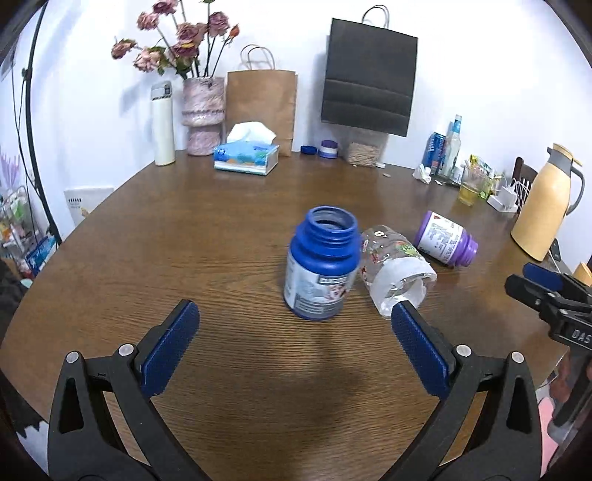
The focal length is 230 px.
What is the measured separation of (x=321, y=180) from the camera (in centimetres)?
51.5

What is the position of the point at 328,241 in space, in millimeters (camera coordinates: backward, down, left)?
(-167, 4, -25)

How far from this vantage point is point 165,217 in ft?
1.085

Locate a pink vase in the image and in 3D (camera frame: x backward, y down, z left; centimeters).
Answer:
[202, 114], at (-52.8, -33.4, 25.0)

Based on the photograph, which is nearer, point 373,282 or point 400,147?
point 373,282

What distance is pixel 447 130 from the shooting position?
0.658 meters

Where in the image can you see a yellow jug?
[547,207]

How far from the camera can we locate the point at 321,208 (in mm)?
186

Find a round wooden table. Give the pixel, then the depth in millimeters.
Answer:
(155, 236), 287 millimeters

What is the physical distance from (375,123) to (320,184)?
26.1cm

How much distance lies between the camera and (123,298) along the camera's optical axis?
0.194 meters

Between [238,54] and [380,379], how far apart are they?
31.62 inches

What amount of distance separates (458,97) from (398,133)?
0.403 metres

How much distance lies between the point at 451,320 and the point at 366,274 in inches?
5.13

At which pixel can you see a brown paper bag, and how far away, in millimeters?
(261, 103), 573 millimeters

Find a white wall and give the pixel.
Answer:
(473, 74)

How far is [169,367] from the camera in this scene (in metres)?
0.068

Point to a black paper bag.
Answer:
(370, 92)

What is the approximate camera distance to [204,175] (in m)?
0.483

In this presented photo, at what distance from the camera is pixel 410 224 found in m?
0.392

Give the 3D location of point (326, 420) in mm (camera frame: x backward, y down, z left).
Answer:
(-130, 140, -24)

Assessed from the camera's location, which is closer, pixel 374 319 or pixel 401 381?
pixel 401 381

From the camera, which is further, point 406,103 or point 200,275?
point 406,103
